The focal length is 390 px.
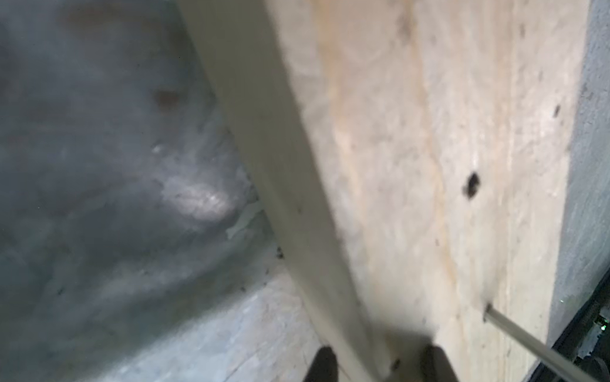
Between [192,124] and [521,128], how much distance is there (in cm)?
7.0

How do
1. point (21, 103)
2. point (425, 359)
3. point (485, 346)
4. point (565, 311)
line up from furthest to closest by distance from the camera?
point (565, 311) → point (485, 346) → point (425, 359) → point (21, 103)

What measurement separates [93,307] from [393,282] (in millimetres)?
60

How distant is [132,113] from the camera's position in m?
0.078

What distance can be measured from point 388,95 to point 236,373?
0.094 m

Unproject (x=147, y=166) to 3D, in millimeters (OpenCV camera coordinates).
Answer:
(-30, -5, 84)

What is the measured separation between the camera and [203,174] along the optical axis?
0.091 meters

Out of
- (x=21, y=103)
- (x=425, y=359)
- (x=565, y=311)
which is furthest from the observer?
(x=565, y=311)

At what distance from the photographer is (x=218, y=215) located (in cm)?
9.7

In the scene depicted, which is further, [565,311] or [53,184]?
[565,311]

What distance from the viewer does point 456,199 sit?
0.076 metres

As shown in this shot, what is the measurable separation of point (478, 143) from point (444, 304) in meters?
0.037

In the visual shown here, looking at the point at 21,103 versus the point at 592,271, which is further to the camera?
the point at 592,271

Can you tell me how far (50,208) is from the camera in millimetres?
79

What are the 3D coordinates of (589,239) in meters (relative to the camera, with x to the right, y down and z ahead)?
(0.228, 0.038, 0.289)

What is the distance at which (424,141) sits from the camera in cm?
6.4

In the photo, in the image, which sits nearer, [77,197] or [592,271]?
[77,197]

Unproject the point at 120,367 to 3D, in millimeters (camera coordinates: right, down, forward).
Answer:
(-39, 35, 101)

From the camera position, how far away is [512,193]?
0.291ft

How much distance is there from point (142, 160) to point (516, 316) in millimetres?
114

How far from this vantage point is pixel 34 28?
66 millimetres

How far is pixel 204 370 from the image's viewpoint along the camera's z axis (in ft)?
0.376

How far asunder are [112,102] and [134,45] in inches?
0.40
